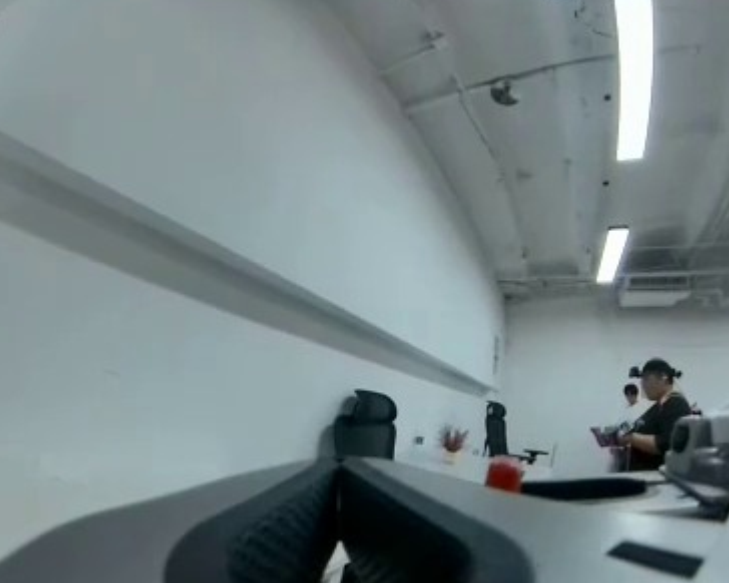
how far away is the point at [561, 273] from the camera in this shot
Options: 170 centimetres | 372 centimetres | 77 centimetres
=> 372 centimetres
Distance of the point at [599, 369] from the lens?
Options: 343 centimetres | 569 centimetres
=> 343 centimetres
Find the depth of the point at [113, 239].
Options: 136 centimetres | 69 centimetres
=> 69 centimetres
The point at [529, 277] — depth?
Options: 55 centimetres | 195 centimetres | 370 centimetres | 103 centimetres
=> 370 centimetres
